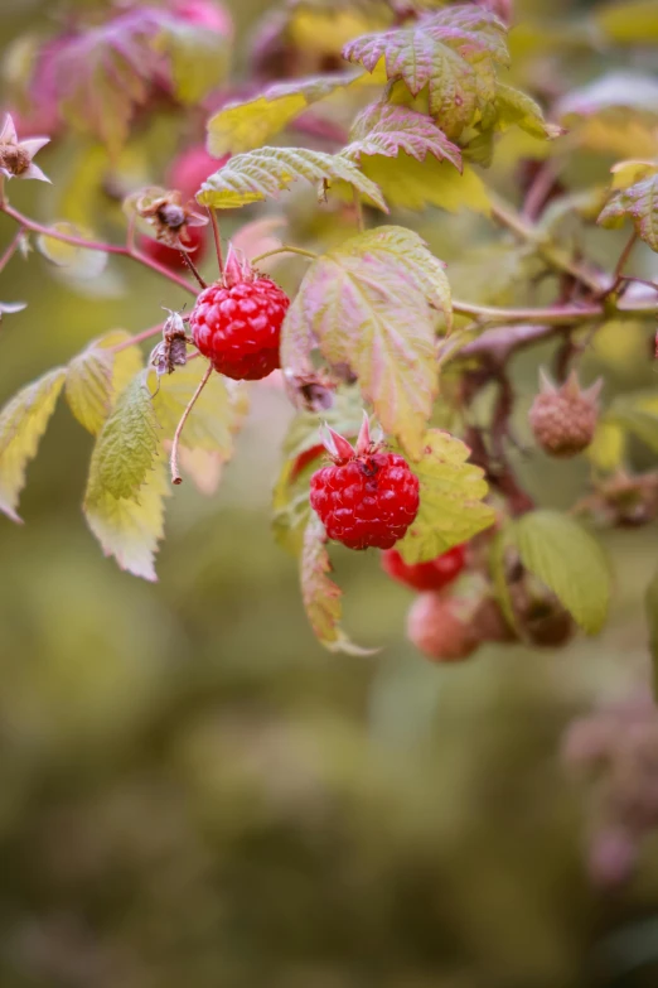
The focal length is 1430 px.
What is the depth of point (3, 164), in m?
0.245
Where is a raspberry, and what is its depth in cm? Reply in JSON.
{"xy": [364, 494], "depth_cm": 23.5}
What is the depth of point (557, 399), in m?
0.281
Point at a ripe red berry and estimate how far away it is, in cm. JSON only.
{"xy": [240, 322], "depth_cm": 22.6}
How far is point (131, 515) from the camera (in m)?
0.267
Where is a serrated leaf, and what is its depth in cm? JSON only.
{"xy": [375, 323], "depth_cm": 22.2}
